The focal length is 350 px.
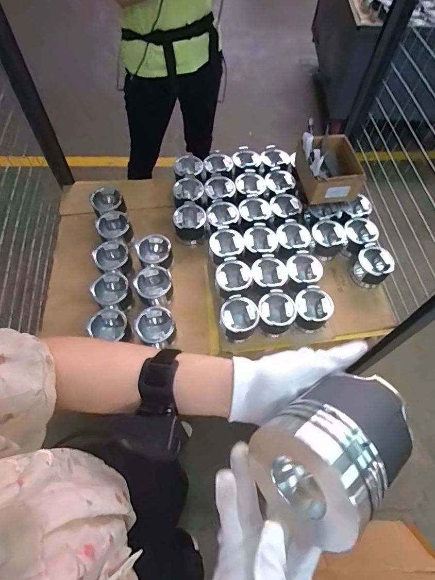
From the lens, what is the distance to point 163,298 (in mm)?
973

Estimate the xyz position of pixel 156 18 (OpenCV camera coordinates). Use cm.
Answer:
(-17.2, -76.2, 98.3)

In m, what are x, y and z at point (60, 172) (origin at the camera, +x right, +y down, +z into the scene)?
(-0.547, -0.410, 1.220)

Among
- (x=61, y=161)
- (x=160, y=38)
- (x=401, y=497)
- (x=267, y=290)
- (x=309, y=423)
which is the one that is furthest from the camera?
(x=401, y=497)

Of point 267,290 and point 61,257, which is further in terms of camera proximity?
point 61,257

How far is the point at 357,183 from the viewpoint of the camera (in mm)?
1031

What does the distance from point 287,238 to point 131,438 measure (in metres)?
0.858

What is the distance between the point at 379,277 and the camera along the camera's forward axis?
3.240 ft

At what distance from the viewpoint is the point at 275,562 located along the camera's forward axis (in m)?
0.250

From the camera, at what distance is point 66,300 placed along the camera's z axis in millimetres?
989

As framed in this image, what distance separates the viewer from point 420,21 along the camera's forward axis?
1.692m

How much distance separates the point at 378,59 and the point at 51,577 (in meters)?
1.277

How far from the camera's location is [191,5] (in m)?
0.992

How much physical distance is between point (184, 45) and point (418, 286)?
1.014 meters

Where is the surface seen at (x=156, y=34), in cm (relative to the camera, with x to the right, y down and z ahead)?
(-17.8, -74.5, 102.1)

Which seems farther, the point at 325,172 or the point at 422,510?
the point at 422,510

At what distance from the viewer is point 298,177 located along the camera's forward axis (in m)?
1.161

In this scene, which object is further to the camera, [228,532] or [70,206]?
[70,206]

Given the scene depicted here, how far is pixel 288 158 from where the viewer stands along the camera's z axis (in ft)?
3.915

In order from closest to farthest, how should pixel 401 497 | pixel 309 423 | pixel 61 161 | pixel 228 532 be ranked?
1. pixel 309 423
2. pixel 228 532
3. pixel 61 161
4. pixel 401 497

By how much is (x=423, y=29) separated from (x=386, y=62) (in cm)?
96.7

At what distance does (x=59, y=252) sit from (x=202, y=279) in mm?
507

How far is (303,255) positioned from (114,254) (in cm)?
54.7
